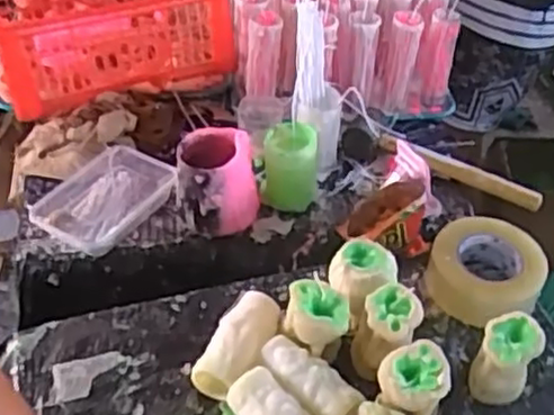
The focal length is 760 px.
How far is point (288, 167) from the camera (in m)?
0.94
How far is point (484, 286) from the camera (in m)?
0.87
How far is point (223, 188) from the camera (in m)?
0.88
